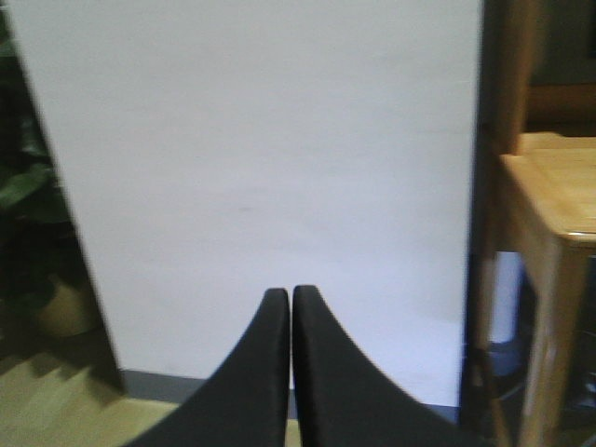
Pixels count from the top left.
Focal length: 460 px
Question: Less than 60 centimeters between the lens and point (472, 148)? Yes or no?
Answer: No.

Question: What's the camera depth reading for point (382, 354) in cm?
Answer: 108.6 centimeters.

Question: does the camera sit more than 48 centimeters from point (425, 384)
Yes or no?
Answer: Yes.

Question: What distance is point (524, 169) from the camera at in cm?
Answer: 78.0 centimeters.

